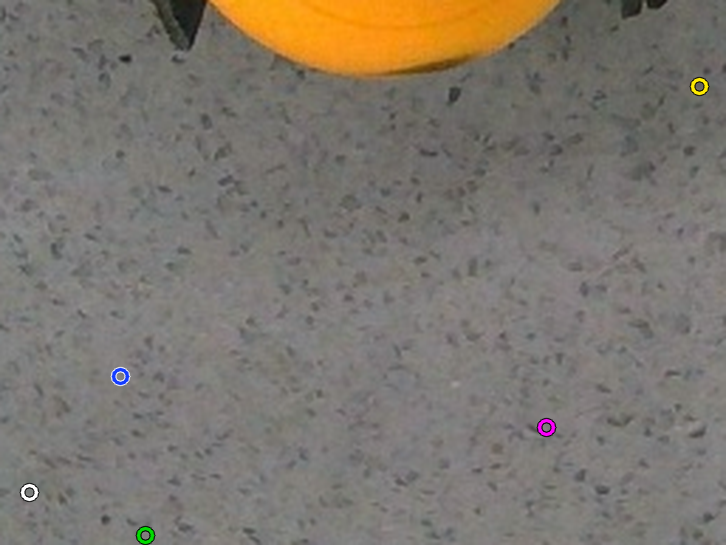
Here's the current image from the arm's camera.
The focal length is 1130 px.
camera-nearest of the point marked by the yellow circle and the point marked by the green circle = point marked by the yellow circle
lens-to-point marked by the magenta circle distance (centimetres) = 21.2
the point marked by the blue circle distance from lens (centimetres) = 22.9
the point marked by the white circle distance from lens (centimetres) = 25.1
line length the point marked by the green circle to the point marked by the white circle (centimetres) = 2.6
